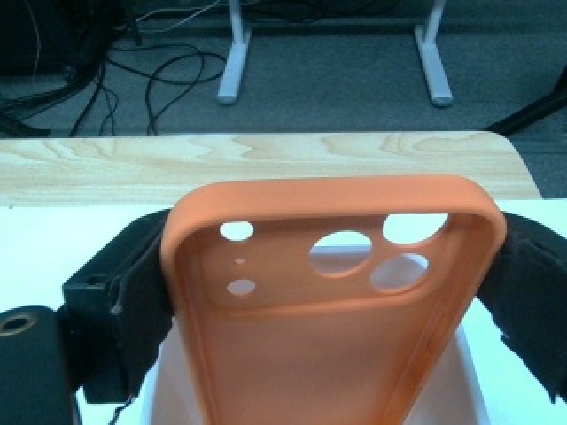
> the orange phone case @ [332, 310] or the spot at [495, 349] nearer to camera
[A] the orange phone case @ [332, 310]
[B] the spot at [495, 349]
A
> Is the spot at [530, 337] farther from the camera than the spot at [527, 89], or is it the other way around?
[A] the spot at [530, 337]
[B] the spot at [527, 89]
B
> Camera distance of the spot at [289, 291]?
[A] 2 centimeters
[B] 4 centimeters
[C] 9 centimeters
C
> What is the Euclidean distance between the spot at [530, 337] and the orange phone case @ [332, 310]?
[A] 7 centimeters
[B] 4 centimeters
B
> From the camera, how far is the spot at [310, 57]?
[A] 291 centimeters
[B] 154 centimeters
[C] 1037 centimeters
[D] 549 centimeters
B
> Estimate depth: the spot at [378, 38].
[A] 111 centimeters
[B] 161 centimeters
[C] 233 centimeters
B
